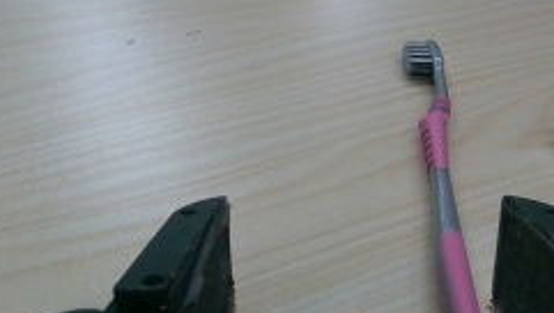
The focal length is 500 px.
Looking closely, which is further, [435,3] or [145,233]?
[435,3]

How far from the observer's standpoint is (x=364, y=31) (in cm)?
28.2

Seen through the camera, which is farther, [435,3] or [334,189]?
[435,3]

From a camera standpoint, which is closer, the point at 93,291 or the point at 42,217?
the point at 93,291

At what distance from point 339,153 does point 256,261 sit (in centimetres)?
6.2

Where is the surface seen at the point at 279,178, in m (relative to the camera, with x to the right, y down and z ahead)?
(0.001, 0.008, 0.185)

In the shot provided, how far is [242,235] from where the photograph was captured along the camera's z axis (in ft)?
0.533

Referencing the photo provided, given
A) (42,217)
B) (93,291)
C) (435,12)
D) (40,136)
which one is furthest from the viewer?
(435,12)

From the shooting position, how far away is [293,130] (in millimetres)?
208

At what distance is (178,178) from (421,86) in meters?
0.122

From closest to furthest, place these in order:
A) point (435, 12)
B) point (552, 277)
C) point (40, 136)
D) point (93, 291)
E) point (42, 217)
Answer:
point (552, 277) → point (93, 291) → point (42, 217) → point (40, 136) → point (435, 12)

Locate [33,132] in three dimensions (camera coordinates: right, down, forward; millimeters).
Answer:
(-96, -9, 210)

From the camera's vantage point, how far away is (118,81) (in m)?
0.240

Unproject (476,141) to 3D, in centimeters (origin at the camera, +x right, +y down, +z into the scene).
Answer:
(8.3, -0.6, 20.1)

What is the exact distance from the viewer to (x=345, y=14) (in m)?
0.299

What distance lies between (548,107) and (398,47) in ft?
0.272

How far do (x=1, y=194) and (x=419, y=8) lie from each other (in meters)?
0.245

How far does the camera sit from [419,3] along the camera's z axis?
12.35 inches

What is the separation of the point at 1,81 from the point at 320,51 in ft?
0.493

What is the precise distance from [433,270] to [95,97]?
0.532 ft

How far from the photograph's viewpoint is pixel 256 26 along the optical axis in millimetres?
287

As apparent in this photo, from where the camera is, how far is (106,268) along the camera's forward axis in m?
0.153

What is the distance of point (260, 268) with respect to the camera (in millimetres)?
152
